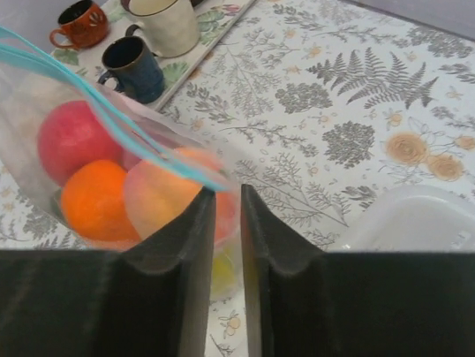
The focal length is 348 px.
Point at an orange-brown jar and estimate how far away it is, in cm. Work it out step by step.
Position in the image: (81, 24)
Endpoints: (66, 9), (90, 47)
Size in the image = √((90 − 66)² + (47 − 9)²) = 45 px
Real size ≈ 8.2 cm
Depth = focal length × real size ÷ size in the image = 348 × 8.2 ÷ 45 = 63.4 cm
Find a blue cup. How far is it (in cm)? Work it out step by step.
Position in the image: (133, 67)
Endpoints: (105, 52), (164, 82)
Size in the image = √((164 − 105)² + (82 − 52)²) = 66 px
Real size ≈ 9.0 cm
Depth = focal length × real size ÷ size in the image = 348 × 9.0 ÷ 66 = 47.5 cm
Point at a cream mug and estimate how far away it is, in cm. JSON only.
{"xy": [164, 14], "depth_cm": 48.3}
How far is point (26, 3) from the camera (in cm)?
63.9
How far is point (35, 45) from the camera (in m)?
0.685
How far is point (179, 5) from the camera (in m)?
0.488
